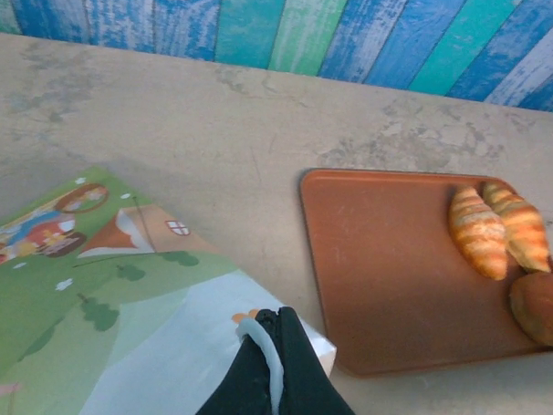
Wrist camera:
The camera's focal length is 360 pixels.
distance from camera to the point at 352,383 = 38.2 cm
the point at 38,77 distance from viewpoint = 47.8 cm
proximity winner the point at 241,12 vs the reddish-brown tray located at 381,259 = the reddish-brown tray located at 381,259
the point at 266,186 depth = 48.1 cm
